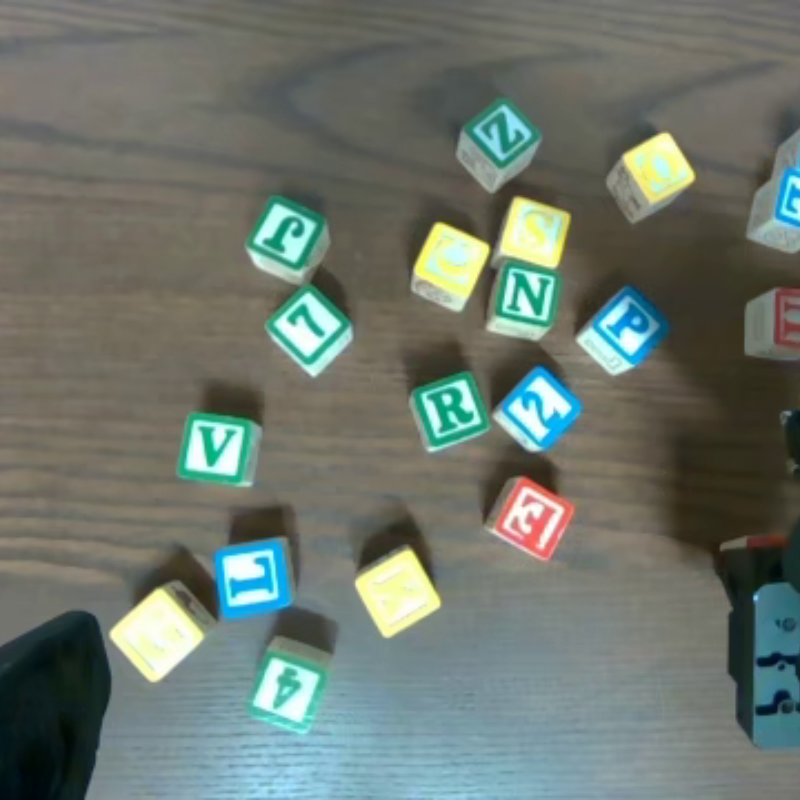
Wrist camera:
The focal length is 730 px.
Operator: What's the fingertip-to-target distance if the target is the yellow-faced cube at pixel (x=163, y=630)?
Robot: 26.4 centimetres
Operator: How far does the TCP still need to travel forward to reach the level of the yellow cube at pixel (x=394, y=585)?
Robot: 18.9 centimetres
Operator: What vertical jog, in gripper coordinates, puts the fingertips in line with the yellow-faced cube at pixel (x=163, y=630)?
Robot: down 15.9 centimetres
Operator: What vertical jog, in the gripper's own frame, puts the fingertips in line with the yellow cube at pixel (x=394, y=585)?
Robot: down 14.9 centimetres
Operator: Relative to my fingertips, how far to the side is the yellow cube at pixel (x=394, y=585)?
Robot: left 2.4 centimetres
